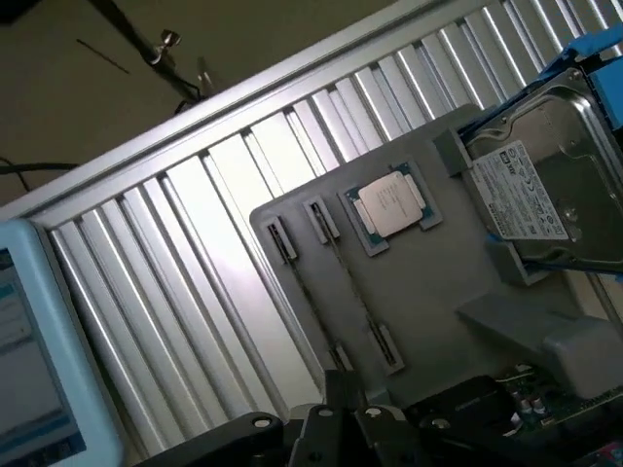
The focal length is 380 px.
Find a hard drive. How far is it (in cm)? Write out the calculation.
Position in the image: (545, 195)
Edge pixels: (514, 104), (591, 270)
Span in pixels = sqrt((591 - 514)^2 + (270 - 104)^2) = 183 px
True span ≈ 10.0 cm
Distance = focal length * true span / span in pixels = 380 * 10.0 / 183 = 20.8 cm
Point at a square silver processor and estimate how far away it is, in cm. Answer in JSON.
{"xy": [389, 206], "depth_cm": 29.4}
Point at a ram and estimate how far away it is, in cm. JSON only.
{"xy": [350, 284], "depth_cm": 30.7}
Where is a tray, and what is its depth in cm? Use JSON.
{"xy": [438, 282], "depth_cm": 30.7}
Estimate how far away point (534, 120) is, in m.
0.192
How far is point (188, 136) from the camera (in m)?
0.325
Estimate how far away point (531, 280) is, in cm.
26.9
